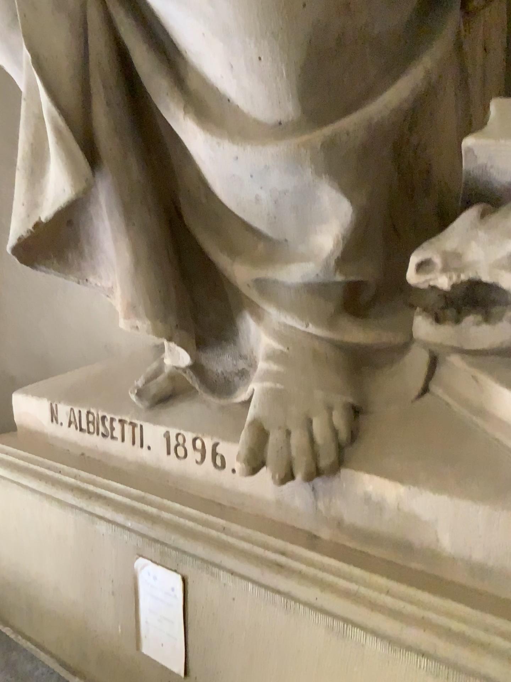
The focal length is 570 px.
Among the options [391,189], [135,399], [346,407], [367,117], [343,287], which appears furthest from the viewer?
[135,399]

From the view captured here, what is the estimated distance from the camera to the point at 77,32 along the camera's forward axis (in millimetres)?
1023

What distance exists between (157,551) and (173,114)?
0.82 m

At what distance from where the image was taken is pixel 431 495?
2.81 ft

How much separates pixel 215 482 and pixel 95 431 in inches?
15.5

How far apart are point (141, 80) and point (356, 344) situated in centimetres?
62

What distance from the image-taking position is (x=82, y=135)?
105 cm

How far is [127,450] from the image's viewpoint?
1307 millimetres

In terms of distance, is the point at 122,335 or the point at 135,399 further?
the point at 122,335

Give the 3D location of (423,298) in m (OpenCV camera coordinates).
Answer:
(0.32, -0.08, 1.11)

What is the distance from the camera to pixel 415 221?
1.17 meters

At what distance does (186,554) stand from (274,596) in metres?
0.21

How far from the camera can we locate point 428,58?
99 cm

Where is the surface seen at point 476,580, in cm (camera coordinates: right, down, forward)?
(32, 35, 82)

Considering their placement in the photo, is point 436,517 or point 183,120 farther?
point 183,120

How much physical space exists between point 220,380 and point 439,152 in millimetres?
671

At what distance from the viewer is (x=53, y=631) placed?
1420 millimetres

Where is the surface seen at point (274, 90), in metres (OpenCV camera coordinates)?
(0.03, -0.37, 0.85)

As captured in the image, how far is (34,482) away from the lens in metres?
1.43

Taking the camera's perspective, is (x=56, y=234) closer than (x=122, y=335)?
Yes

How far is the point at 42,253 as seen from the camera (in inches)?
45.9

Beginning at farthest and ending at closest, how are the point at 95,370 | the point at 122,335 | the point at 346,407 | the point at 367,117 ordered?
the point at 122,335, the point at 95,370, the point at 346,407, the point at 367,117

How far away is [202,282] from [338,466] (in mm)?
497
